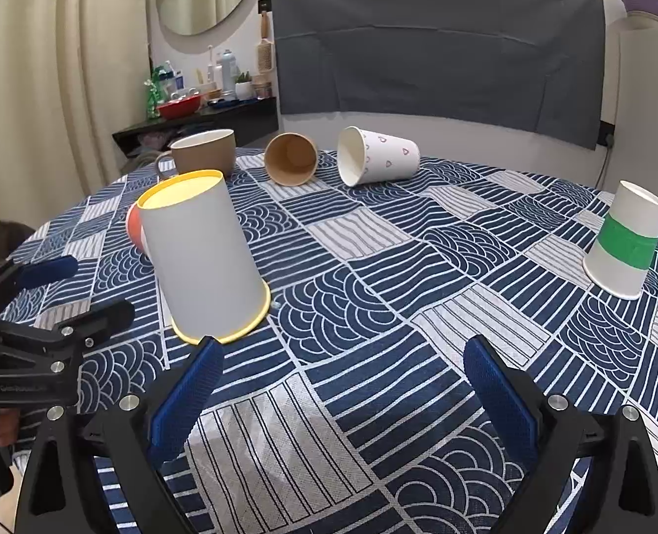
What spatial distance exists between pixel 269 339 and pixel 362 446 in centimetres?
8.7

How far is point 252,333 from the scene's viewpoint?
18.5cm

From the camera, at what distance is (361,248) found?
0.849ft

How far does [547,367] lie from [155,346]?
0.822 ft

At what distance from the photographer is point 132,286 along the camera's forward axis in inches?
8.89

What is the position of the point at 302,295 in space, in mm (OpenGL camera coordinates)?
(-19, -20, -213)

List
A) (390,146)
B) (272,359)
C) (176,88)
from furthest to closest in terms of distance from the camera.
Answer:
(176,88) > (390,146) > (272,359)

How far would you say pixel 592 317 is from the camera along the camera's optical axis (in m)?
0.166

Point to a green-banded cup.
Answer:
(627,242)

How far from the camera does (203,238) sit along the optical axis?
0.150 m

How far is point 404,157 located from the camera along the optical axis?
35.0 cm

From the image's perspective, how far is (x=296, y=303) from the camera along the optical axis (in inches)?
8.16

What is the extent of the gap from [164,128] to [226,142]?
2.508ft

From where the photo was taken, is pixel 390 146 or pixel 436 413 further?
pixel 390 146

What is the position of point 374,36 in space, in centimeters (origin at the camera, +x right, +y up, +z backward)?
(13.9, 72.9, -75.0)

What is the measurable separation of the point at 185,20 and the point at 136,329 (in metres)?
1.379

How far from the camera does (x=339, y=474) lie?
0.112 meters

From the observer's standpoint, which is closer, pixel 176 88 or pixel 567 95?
pixel 567 95
